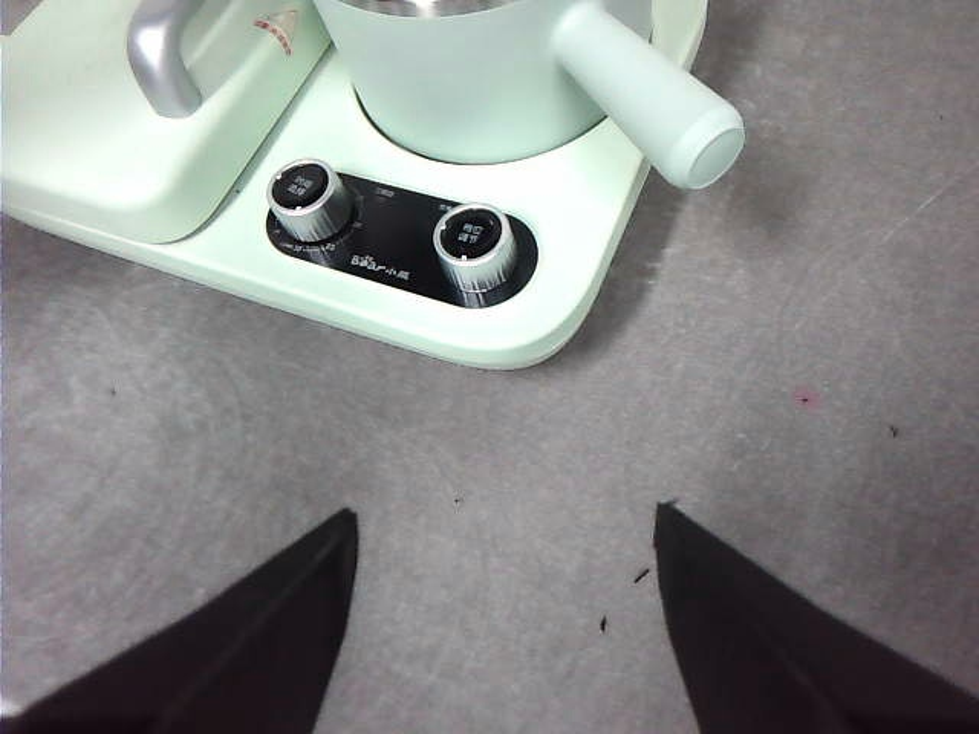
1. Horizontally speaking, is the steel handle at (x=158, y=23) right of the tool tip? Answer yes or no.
No
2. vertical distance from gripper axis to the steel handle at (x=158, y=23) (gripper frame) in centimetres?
Up: 10.2 centimeters
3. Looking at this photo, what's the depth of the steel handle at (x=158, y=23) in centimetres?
30.2 centimeters
